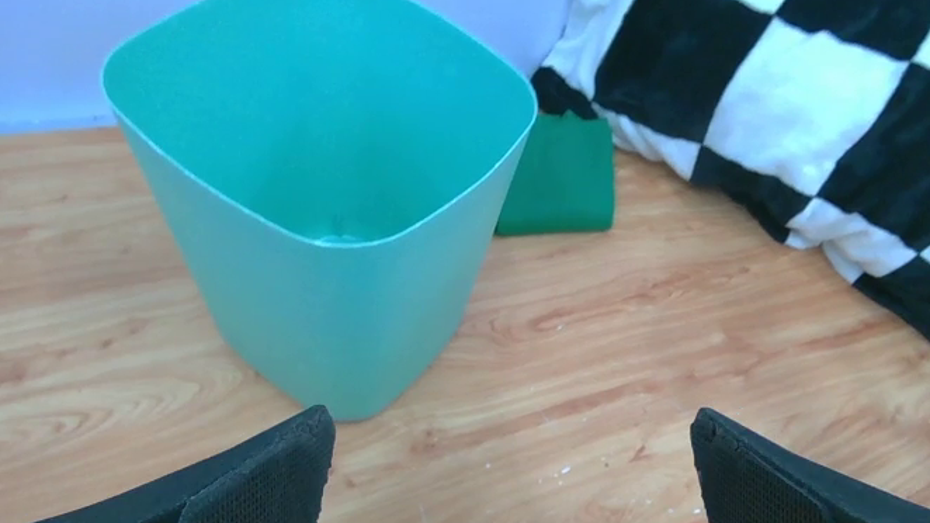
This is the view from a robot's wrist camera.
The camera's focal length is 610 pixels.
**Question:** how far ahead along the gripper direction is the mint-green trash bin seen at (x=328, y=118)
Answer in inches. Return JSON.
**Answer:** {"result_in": 14.7}

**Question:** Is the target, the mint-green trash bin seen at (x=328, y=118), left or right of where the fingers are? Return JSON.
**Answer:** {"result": "left"}

